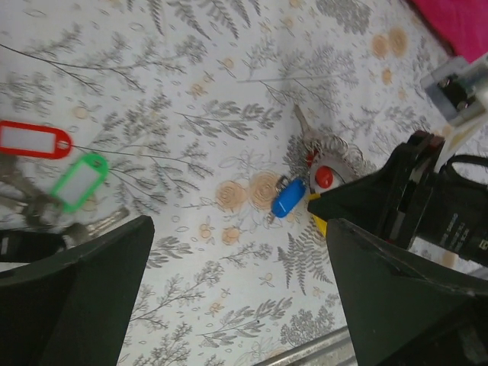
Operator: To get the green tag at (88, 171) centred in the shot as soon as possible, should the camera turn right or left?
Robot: left
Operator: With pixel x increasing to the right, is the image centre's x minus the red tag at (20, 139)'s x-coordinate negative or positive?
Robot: positive
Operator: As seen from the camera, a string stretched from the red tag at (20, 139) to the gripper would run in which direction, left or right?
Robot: right
